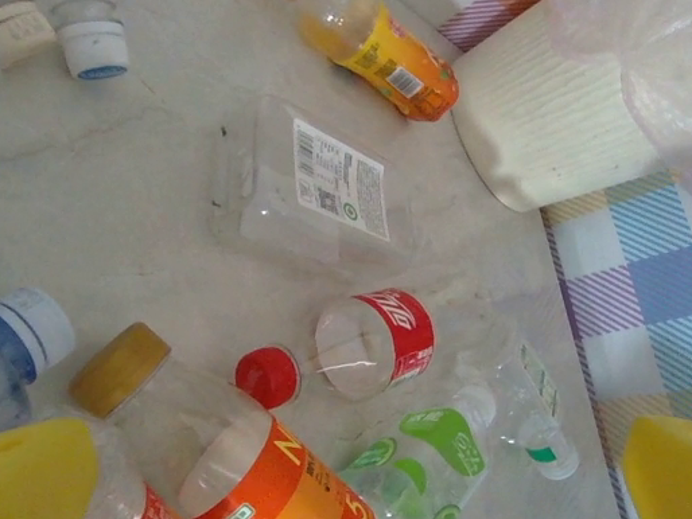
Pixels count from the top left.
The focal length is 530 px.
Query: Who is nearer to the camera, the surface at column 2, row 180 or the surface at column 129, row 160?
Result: The surface at column 2, row 180 is closer to the camera.
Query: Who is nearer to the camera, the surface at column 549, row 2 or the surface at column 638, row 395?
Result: The surface at column 549, row 2 is closer to the camera.
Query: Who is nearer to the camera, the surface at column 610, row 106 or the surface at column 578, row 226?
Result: The surface at column 610, row 106 is closer to the camera.
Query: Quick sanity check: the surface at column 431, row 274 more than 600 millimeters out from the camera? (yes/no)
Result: No.
